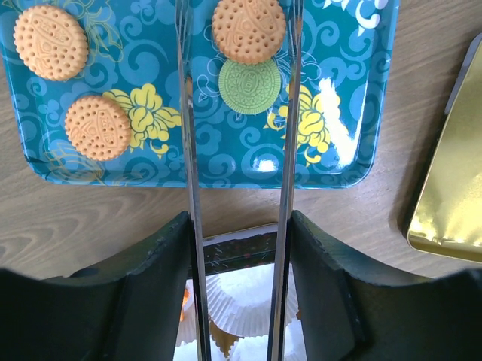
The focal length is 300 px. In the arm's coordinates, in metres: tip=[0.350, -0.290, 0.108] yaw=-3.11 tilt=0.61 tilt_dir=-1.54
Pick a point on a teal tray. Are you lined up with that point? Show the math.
Teal tray: at (226, 162)
Where the gripper would land if lowered straight down: (241, 176)
Error right in the picture ≈ -0.012 m
Error up in the picture ≈ 0.009 m
Picture right, in the arm's axes = (cos(yaw), sin(yaw)) = (cos(-3.11), sin(-3.11)) = (-1.000, -0.032)
Picture up, in the arm's axes = (-sin(yaw), cos(yaw)) = (0.032, -1.000)
Move = error right * picture right + error up * picture up = -0.012 * (-1.000, -0.032) + 0.009 * (0.032, -1.000) = (0.012, -0.009) m
Target = tip + move = (0.350, -0.290) + (0.012, -0.009) = (0.362, -0.299) m
Distance to move = sqrt(0.012^2 + (-0.009)^2) = 0.015 m
Lined up (within 0.02 m)? 0.015 < 0.02, so yes
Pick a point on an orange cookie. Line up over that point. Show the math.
Orange cookie: at (248, 30)
Where the gripper would land if lowered straight down: (241, 176)
Error right in the picture ≈ 0.006 m
Error up in the picture ≈ 0.101 m
Picture right, in the arm's axes = (cos(yaw), sin(yaw)) = (cos(-3.11), sin(-3.11)) = (-1.000, -0.032)
Picture up, in the arm's axes = (-sin(yaw), cos(yaw)) = (0.032, -1.000)
Move = error right * picture right + error up * picture up = 0.006 * (-1.000, -0.032) + 0.101 * (0.032, -1.000) = (-0.003, -0.101) m
Target = tip + move = (0.350, -0.290) + (-0.003, -0.101) = (0.347, -0.391) m
Distance to move = sqrt((-0.003)^2 + (-0.101)^2) = 0.101 m
Lined up before the move (within 0.02 m)? 0.101 >= 0.02, so no
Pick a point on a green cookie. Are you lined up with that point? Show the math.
Green cookie: at (249, 86)
Where the gripper would land if lowered straight down: (241, 176)
Error right in the picture ≈ 0.006 m
Error up in the picture ≈ 0.067 m
Picture right, in the arm's axes = (cos(yaw), sin(yaw)) = (cos(-3.11), sin(-3.11)) = (-1.000, -0.032)
Picture up, in the arm's axes = (-sin(yaw), cos(yaw)) = (0.032, -1.000)
Move = error right * picture right + error up * picture up = 0.006 * (-1.000, -0.032) + 0.067 * (0.032, -1.000) = (-0.004, -0.067) m
Target = tip + move = (0.350, -0.290) + (-0.004, -0.067) = (0.346, -0.357) m
Distance to move = sqrt((-0.004)^2 + (-0.067)^2) = 0.067 m
Lined up (within 0.02 m)? 0.067 >= 0.02, so no
